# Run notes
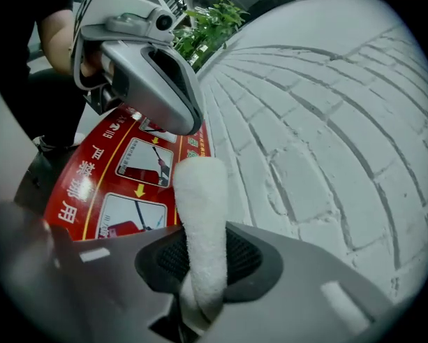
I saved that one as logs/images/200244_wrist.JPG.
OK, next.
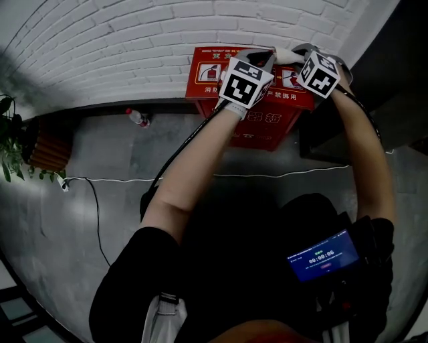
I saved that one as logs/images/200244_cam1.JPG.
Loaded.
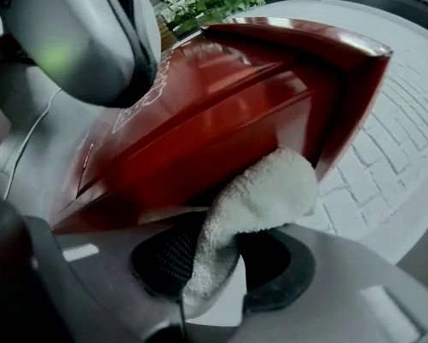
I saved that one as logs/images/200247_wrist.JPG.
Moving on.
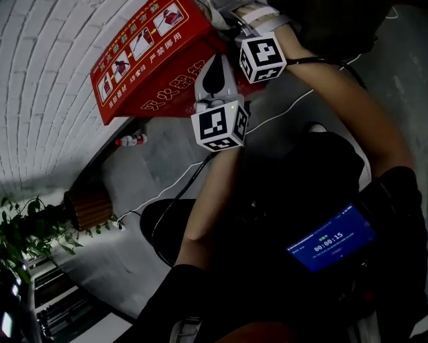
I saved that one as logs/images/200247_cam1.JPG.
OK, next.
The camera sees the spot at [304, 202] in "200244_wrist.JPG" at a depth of 11.7 centimeters.
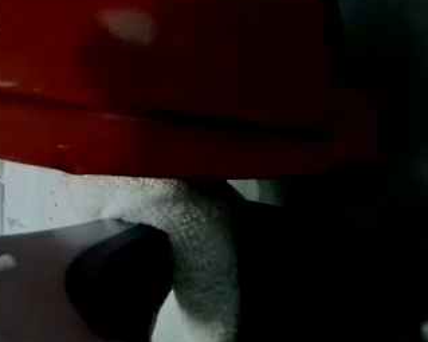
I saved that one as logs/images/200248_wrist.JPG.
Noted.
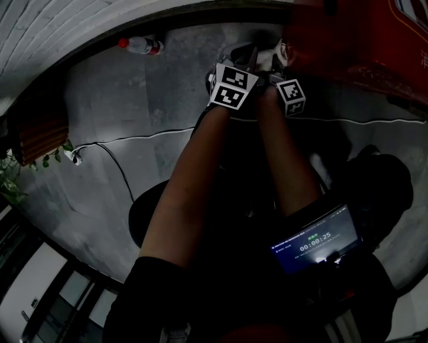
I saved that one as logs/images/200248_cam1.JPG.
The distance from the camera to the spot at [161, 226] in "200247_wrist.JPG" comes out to 8.0 centimeters.
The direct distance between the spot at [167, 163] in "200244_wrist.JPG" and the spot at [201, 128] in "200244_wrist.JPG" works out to 15.7 centimeters.
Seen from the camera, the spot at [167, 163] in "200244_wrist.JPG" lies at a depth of 13.4 centimeters.
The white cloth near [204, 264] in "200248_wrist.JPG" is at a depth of 9.3 centimeters.
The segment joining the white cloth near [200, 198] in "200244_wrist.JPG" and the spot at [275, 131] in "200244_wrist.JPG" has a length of 19.4 centimeters.
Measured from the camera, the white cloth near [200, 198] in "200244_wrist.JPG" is 8.2 centimeters away.
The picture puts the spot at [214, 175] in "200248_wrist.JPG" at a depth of 8.1 centimeters.
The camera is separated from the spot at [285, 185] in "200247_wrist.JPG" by 7.0 centimeters.
